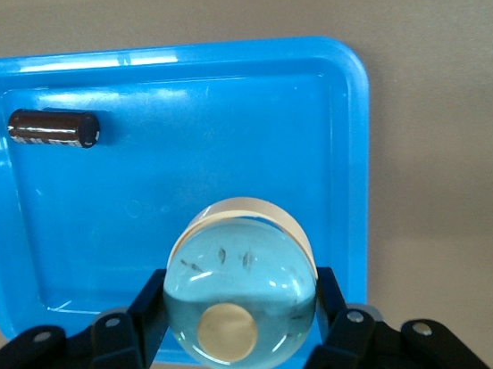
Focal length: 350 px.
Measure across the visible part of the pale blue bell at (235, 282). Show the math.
Real span: about 5.6 cm
Edge pixels: (163, 282), (317, 282)
Span in the image = 317 - 163 = 154 px
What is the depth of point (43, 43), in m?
0.29
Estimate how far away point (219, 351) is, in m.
0.11
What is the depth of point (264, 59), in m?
0.23
